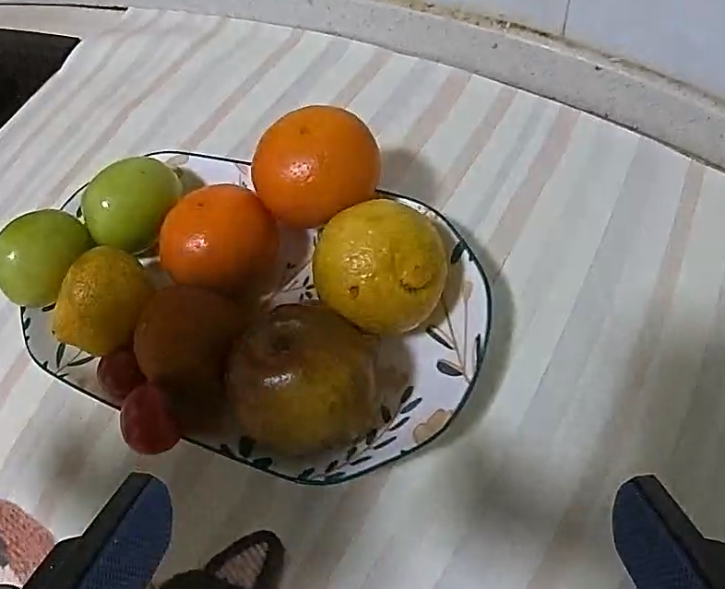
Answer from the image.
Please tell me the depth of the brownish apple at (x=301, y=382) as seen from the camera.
221 mm.

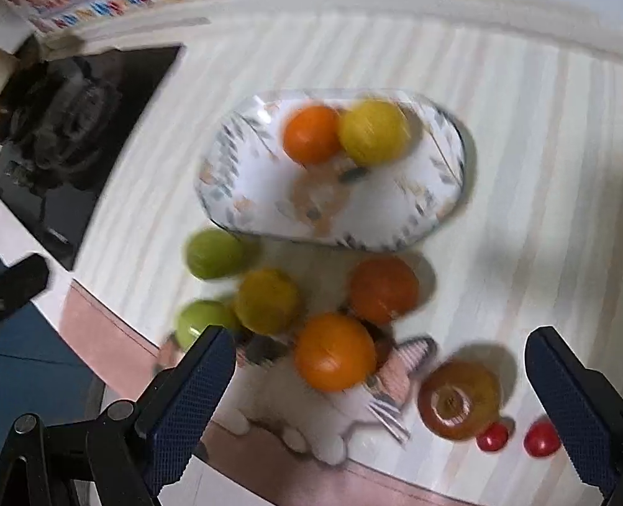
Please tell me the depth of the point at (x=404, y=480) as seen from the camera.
280 mm.

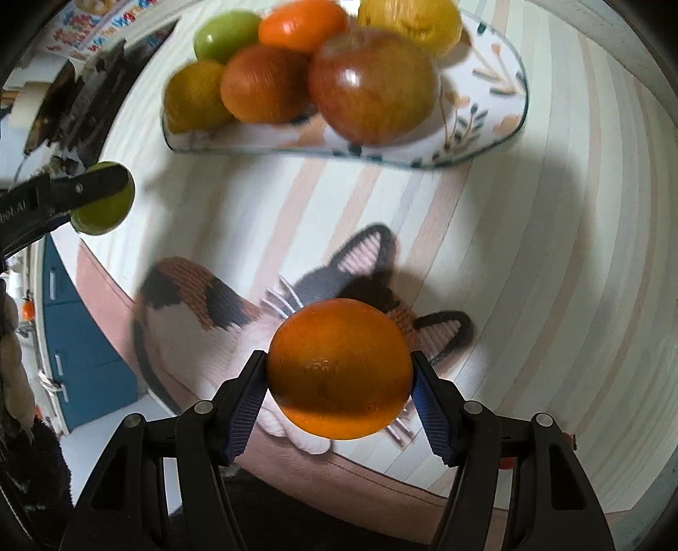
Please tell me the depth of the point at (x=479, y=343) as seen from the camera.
132 mm.

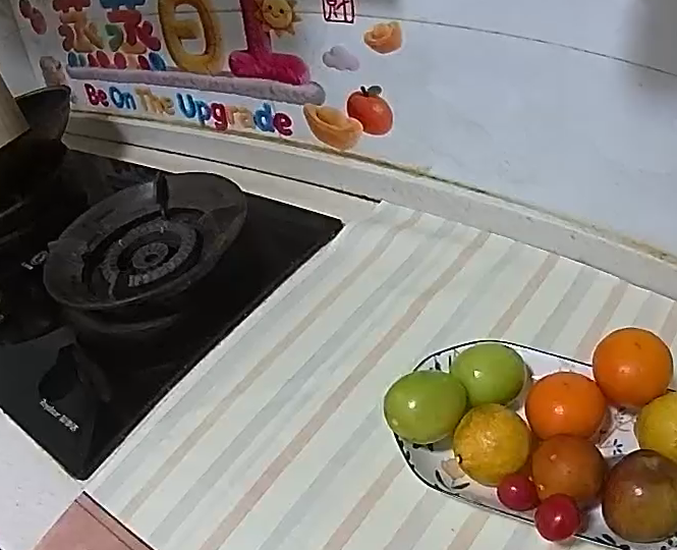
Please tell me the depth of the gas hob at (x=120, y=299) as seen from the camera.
615 mm.

